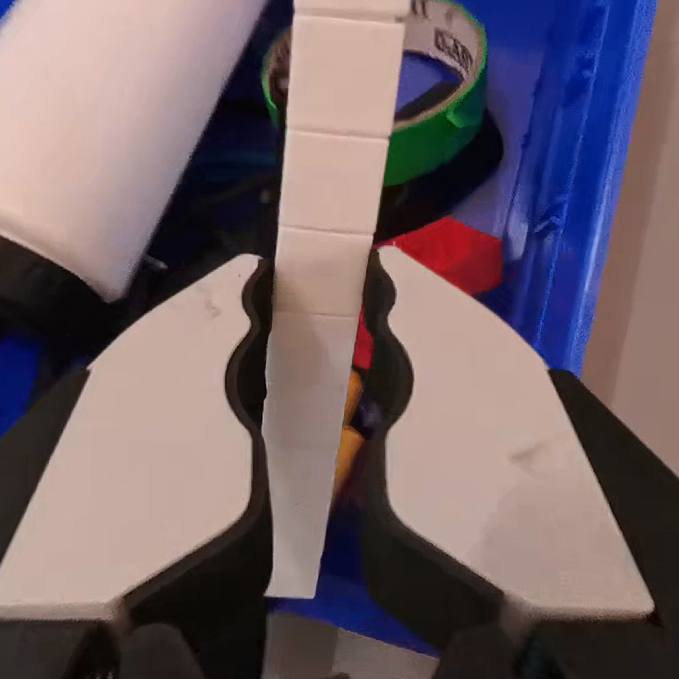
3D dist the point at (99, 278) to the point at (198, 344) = 0.099 meters.
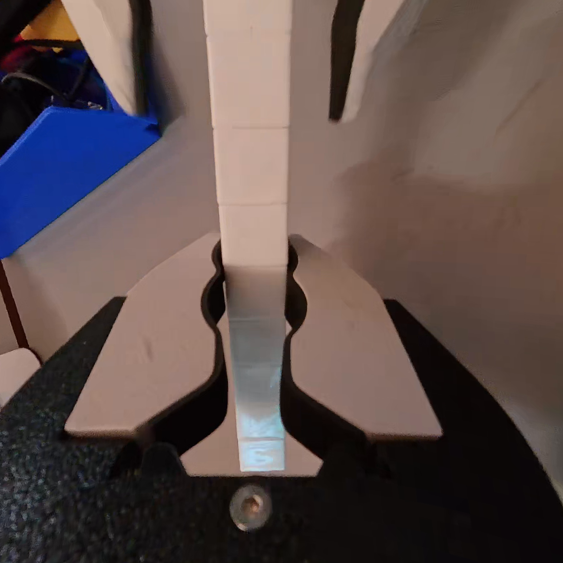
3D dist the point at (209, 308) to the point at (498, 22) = 0.216 meters.
